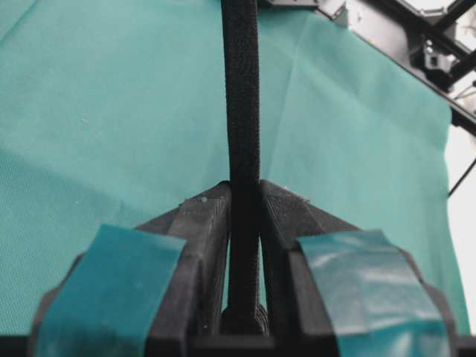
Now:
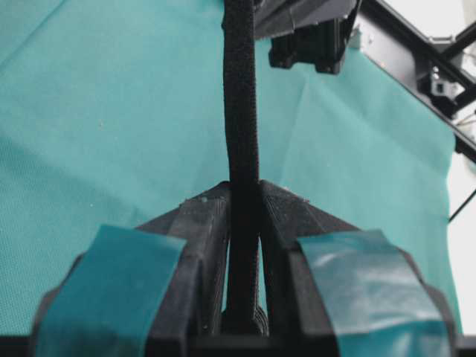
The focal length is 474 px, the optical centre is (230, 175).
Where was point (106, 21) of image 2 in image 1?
[84, 16]
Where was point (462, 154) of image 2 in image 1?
[460, 127]
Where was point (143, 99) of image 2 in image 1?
[126, 92]
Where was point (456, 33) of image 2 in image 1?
[446, 5]
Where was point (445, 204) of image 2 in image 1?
[444, 180]
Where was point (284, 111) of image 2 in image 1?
[272, 96]
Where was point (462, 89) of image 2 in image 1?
[458, 61]
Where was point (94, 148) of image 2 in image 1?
[78, 145]
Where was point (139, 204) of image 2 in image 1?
[126, 198]
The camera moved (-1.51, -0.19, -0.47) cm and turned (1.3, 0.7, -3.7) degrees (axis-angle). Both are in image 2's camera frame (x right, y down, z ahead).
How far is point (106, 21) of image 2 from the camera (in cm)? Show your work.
In image 1: (84, 16)
Lens distortion: small
With the camera's turn undone = (84, 16) rotated by (-1.3, -0.7, 3.7) degrees = (89, 18)
Parallax in x = 89 - 106 = -17 px
Pixels from centre = 89 - 230 = -141 px
Depth = (focal length × move right - pixels from centre × move ahead) / parallax = (474 × (-1.51) - (-141) × (-0.47)) / (-17) = (-715.74 - 66.27) / (-17) = -782.01 / (-17) = 46.0 cm
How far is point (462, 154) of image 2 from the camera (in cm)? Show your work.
In image 1: (460, 127)
Lens distortion: small
With the camera's turn undone = (460, 127) rotated by (-1.3, -0.7, 3.7) degrees = (455, 153)
Parallax in x = 455 - 462 = -7 px, too small to triangulate
Estimated depth ≈ 76.9 cm
